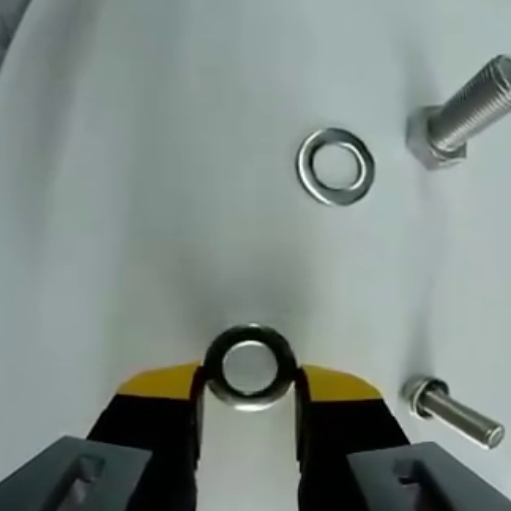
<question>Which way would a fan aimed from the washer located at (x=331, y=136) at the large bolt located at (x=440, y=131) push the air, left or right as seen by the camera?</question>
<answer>right</answer>
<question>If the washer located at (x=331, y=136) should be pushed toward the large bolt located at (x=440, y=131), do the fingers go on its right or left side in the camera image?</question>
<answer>left</answer>
